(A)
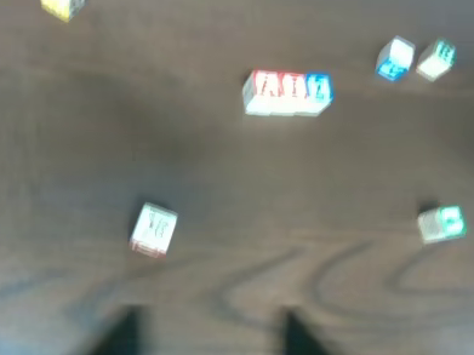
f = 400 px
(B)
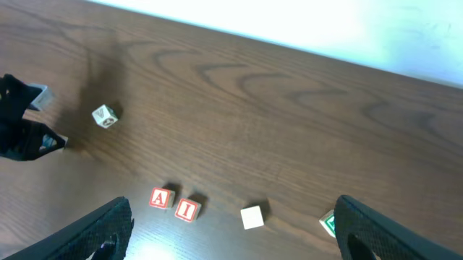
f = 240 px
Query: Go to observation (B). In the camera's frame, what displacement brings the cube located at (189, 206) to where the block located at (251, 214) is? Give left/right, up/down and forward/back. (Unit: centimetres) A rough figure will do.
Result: 10 cm right, then 1 cm down, then 1 cm back
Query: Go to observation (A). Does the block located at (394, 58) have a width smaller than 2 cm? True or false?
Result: false
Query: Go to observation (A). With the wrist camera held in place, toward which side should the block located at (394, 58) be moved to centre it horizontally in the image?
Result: left
